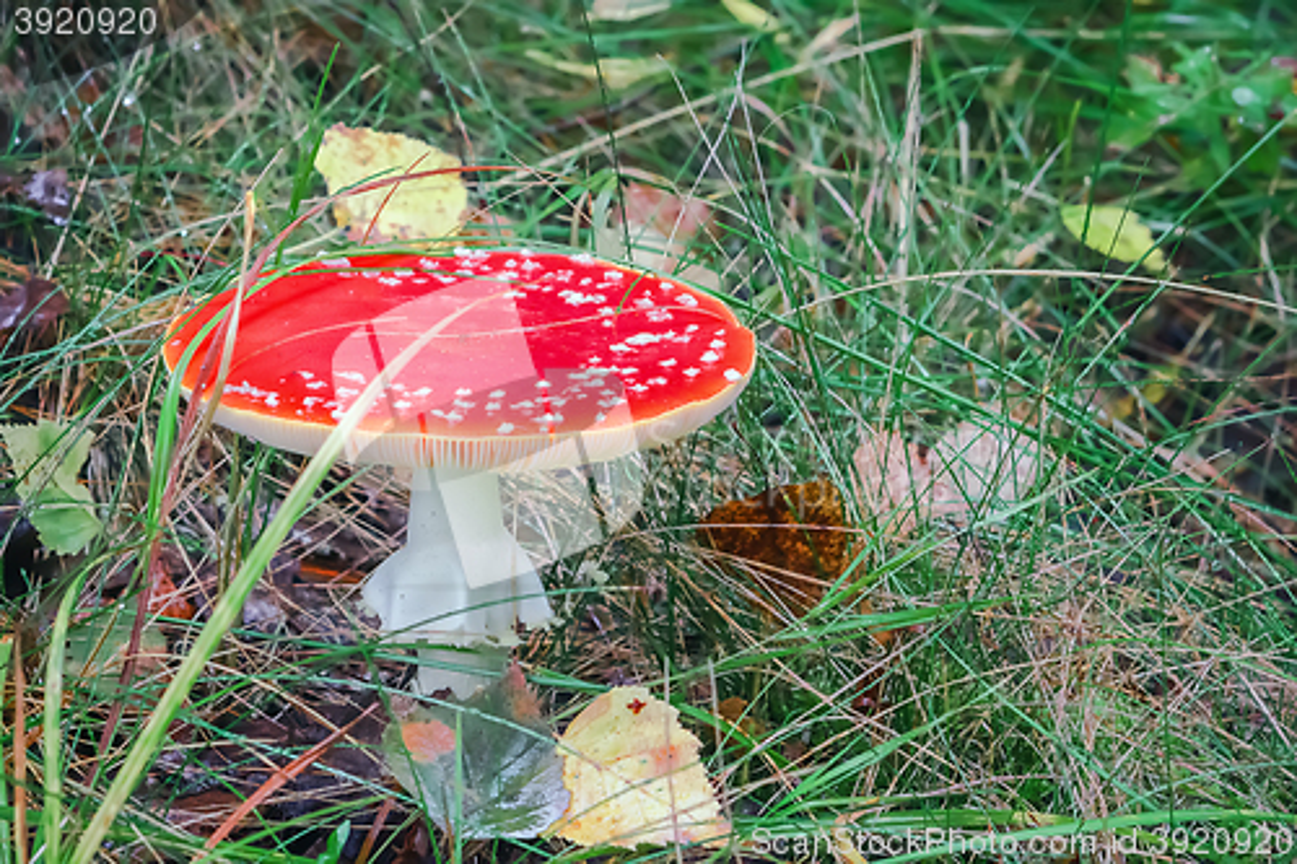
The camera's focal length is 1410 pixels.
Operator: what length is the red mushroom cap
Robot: 0.145 m
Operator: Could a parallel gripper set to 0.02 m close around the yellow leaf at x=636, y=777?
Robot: No
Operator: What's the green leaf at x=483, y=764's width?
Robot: 0.043 m
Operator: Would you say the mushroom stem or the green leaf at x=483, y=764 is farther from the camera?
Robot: The mushroom stem
